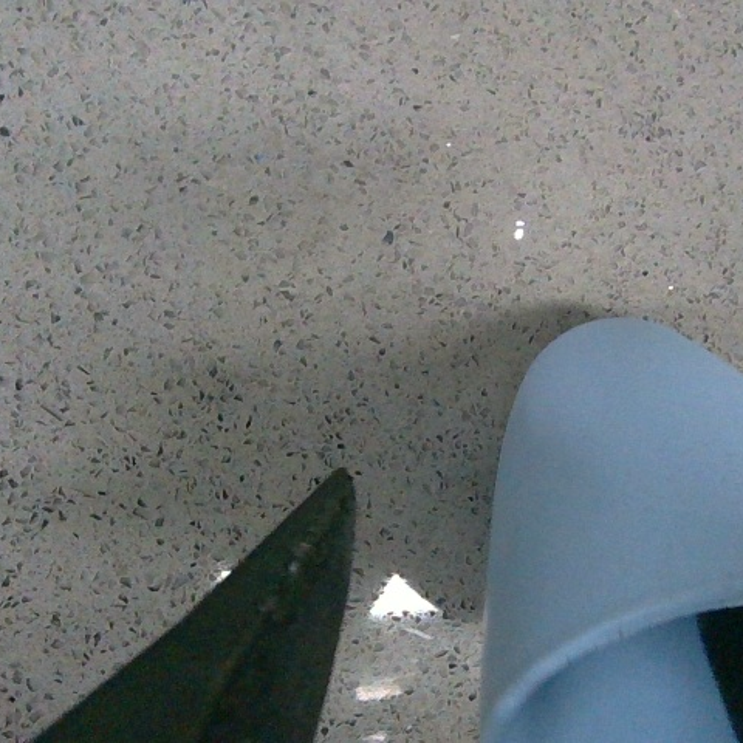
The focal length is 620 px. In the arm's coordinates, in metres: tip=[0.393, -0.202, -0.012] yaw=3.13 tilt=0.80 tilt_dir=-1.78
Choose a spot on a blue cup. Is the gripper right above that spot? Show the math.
Blue cup: pixel (657, 496)
Going straight down, the gripper lands at: (508, 511)
Offset right in the image ≈ 0.013 m
Offset up in the image ≈ 0.001 m
Image right, in the arm's axes = (cos(yaw), sin(yaw)) = (cos(3.13), sin(3.13)) = (-1.000, 0.012)
Image up, in the arm's axes = (-sin(yaw), cos(yaw)) = (-0.012, -1.000)
Move = offset right × image right + offset up × image up = 0.013 × (-1.000, 0.012) + 0.001 × (-0.012, -1.000) = (-0.013, -0.001) m
Goal = tip + move = (0.393, -0.202) + (-0.013, -0.001) = (0.380, -0.203) m
Distance to move = √((-0.013)² + (-0.001)²) = 0.013 m
Lined up (within 0.02 m)? 0.013 < 0.02, so yes
